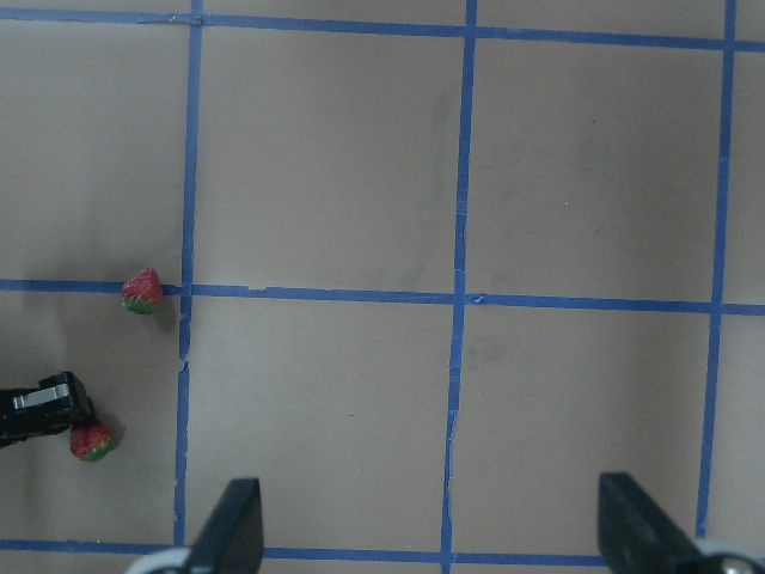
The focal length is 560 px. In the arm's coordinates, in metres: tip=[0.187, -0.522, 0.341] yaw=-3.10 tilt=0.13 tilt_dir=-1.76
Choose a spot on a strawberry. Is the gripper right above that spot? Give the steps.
Strawberry: at (141, 295)
Spot straight below the gripper: (390, 363)
Offset right in the image ≈ -0.212 m
Offset up in the image ≈ 0.064 m
Image right, in the arm's axes = (cos(yaw), sin(yaw)) = (cos(-3.10), sin(-3.10)) = (-0.999, -0.042)
Image up, in the arm's axes = (-sin(yaw), cos(yaw)) = (0.042, -0.999)
Move = offset right × image right + offset up × image up = -0.212 × (-0.999, -0.042) + 0.064 × (0.042, -0.999) = (0.214, -0.055) m
New position = tip + move = (0.187, -0.522) + (0.214, -0.055) = (0.401, -0.577) m
Length of the move = √(0.214² + (-0.055)²) = 0.221 m
Lined up (within 0.02 m)? 0.221 ≥ 0.02, so no
